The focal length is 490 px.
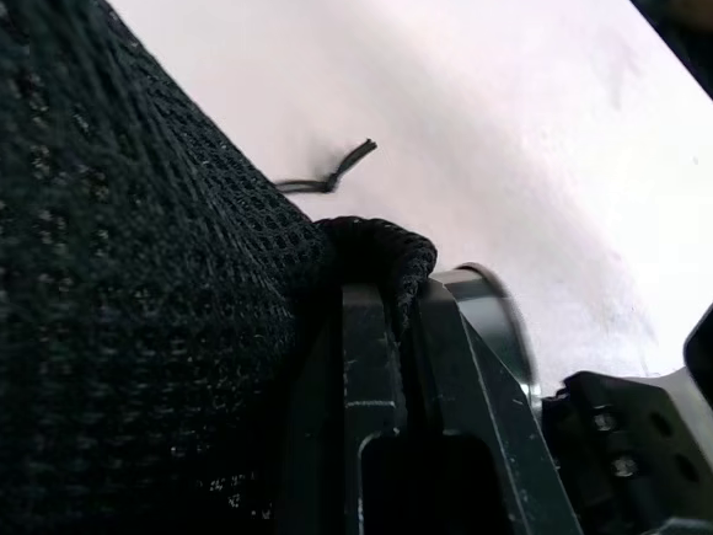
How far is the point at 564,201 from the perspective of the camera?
0.288 meters

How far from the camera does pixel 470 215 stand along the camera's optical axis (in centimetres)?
24.1

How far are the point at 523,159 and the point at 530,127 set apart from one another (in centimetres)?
3.4

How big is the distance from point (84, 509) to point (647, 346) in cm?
28.0

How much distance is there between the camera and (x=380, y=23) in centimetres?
27.0

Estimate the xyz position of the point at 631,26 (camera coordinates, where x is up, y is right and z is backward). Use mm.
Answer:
(245, 279, -492)

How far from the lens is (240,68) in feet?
0.667

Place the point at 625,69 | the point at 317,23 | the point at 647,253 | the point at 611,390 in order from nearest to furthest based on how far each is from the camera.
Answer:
1. the point at 611,390
2. the point at 317,23
3. the point at 647,253
4. the point at 625,69

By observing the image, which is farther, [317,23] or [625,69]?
[625,69]

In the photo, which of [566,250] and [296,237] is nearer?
[296,237]

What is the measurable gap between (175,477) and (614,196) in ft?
1.081

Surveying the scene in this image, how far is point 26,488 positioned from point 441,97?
0.261 meters

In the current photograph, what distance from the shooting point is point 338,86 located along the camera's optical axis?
0.231 metres

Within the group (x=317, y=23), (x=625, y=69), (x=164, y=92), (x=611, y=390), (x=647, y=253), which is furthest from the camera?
(x=625, y=69)

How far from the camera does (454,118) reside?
0.269 meters

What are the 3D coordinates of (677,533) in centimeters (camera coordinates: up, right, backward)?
(-5.7, 6.8, -10.4)

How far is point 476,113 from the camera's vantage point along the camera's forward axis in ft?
0.924

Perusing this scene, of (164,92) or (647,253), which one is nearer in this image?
(164,92)

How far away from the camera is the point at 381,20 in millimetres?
273

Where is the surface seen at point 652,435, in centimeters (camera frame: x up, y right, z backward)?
(-4.0, 7.1, -11.7)

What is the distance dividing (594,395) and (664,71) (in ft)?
1.604

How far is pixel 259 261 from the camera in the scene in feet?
0.272

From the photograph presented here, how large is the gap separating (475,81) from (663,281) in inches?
6.66
